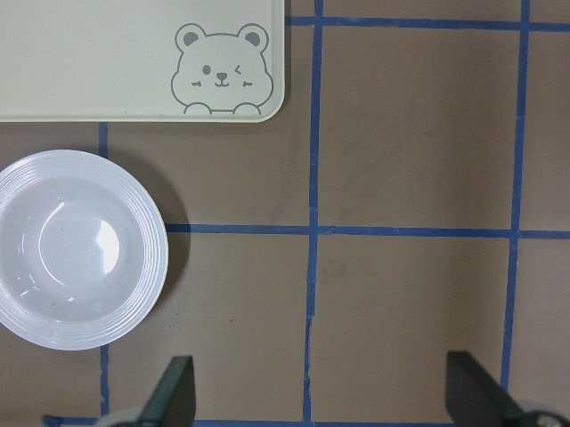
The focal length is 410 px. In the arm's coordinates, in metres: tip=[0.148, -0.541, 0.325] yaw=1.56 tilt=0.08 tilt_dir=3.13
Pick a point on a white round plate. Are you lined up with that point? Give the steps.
White round plate: pixel (84, 244)
Going straight down, the gripper lands at: (298, 259)
Offset right in the picture ≈ -0.249 m
Offset up in the picture ≈ 0.024 m
Picture right, in the arm's axes = (cos(yaw), sin(yaw)) = (cos(1.56), sin(1.56)) = (0.011, 1.000)
Picture up, in the arm's axes = (-sin(yaw), cos(yaw)) = (-1.000, 0.011)
Move = offset right × picture right + offset up × picture up = -0.249 × (0.011, 1.000) + 0.024 × (-1.000, 0.011) = (-0.027, -0.249) m
Goal = tip + move = (0.148, -0.541) + (-0.027, -0.249) = (0.121, -0.790) m
Length of the move = √((-0.027)² + (-0.249)²) = 0.250 m
Lined up (within 0.02 m)? 0.250 ≥ 0.02, so no
